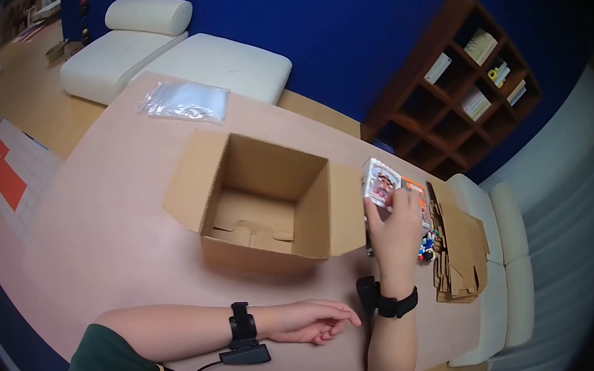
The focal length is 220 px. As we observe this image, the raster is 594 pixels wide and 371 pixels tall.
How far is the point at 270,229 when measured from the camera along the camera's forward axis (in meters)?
0.39

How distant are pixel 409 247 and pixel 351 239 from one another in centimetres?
9.4

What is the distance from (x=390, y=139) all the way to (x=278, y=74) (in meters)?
1.14

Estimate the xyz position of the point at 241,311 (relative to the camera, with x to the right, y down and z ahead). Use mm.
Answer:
(-77, 181, 268)

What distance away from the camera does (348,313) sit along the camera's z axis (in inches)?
11.05

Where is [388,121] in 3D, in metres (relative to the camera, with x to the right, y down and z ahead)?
(0.756, -0.523, 1.644)

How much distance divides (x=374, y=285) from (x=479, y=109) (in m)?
1.92

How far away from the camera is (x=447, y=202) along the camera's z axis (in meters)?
0.58

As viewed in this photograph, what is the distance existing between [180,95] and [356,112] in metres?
1.78

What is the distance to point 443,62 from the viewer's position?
1.12 metres

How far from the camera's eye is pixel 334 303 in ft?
1.02

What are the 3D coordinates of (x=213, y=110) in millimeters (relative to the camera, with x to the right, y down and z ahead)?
(-196, -177, 469)

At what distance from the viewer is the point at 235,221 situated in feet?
1.22

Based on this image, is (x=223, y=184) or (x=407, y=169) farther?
(x=407, y=169)

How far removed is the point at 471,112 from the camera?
1.34 meters

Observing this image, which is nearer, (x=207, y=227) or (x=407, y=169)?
(x=207, y=227)

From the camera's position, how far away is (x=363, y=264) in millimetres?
431

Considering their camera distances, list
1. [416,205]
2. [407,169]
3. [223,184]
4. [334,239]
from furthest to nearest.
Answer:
[407,169] → [223,184] → [416,205] → [334,239]

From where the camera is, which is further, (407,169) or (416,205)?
(407,169)

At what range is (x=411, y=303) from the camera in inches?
10.29

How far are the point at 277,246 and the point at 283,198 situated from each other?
0.10 metres

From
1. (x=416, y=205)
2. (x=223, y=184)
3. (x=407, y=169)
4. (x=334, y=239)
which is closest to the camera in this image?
(x=334, y=239)

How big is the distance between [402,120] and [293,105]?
925mm
